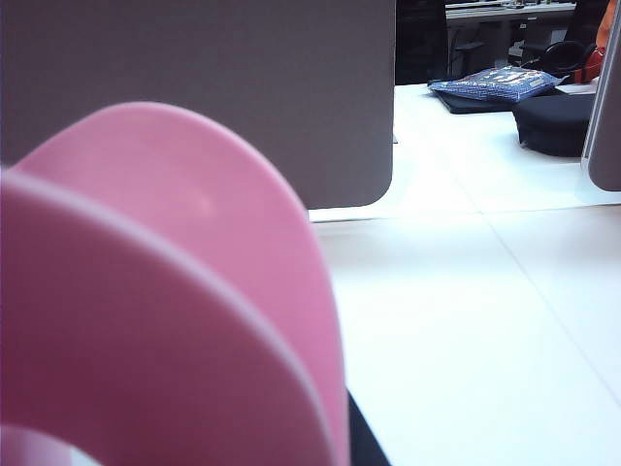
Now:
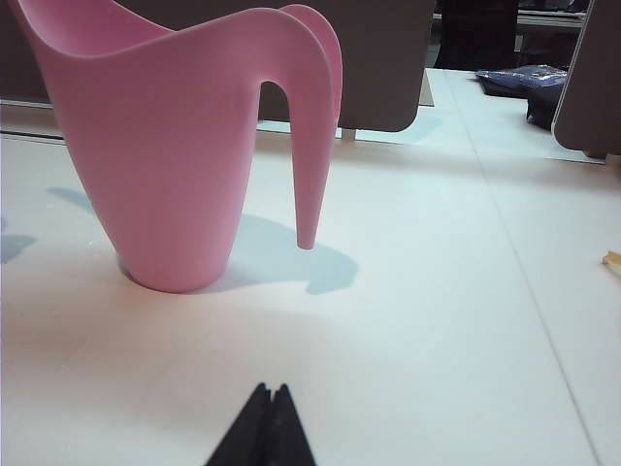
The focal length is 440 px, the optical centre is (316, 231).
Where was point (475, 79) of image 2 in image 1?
[431, 93]
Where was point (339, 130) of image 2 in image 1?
hidden
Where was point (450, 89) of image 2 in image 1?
[408, 113]
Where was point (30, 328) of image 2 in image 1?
out of view
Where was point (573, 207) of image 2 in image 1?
out of view
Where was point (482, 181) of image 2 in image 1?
[521, 274]
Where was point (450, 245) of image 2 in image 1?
out of view
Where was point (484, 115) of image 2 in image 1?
[465, 145]
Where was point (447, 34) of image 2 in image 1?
hidden
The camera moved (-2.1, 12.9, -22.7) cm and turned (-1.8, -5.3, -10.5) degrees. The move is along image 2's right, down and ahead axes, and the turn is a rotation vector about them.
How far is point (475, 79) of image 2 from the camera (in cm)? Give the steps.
Match in image 1: (431, 93)
Lens distortion: small
With the camera's turn undone = (431, 93) rotated by (1.8, 5.3, 10.5) degrees = (503, 101)
Parallax in x = 503 - 475 = 28 px
Pixels from centre = 503 - 316 = 187 px
Depth = (focal length · move right - pixels from centre · move ahead) / parallax = (440 · (-2.1) - 187 · (-22.7)) / 28 = (-924 - (-4244.9)) / 28 = 3320.9 / 28 = 118.6 cm
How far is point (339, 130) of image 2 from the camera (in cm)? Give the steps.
Match in image 1: hidden, so can't triangulate
Estimated depth ≈ 72.6 cm
